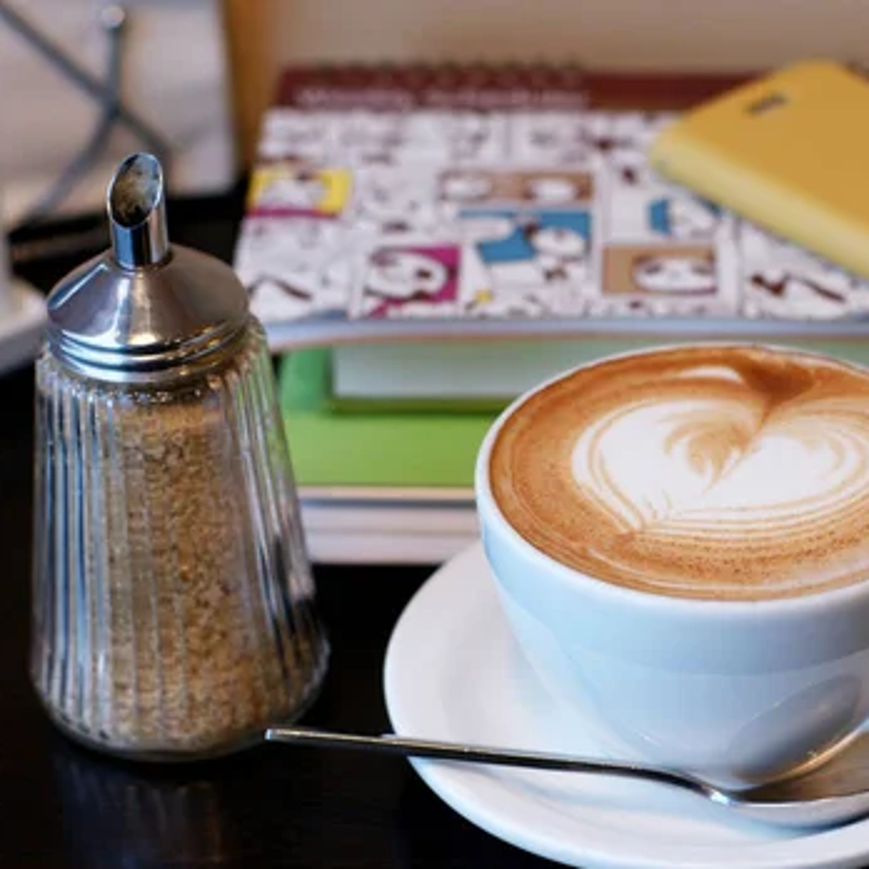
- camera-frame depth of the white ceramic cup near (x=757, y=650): 59.6 cm
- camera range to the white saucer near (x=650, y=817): 63.1 cm
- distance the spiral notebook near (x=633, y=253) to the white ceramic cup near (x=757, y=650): 21.3 cm
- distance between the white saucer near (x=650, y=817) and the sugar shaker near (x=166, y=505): 12.6 cm
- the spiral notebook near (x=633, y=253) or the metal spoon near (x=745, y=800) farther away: The spiral notebook
